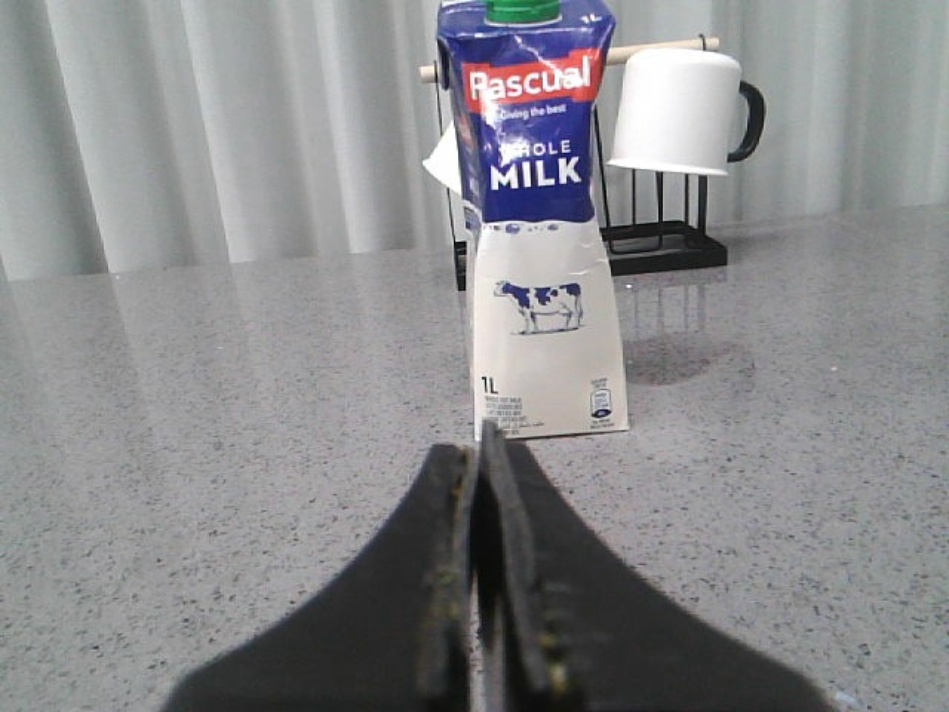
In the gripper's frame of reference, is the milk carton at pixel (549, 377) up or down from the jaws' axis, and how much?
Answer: 69 mm down
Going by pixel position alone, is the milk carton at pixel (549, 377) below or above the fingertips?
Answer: above
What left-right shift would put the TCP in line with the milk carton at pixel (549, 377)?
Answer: 38 mm to the right
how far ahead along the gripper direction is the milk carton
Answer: 211 mm
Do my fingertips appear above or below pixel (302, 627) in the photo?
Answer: above
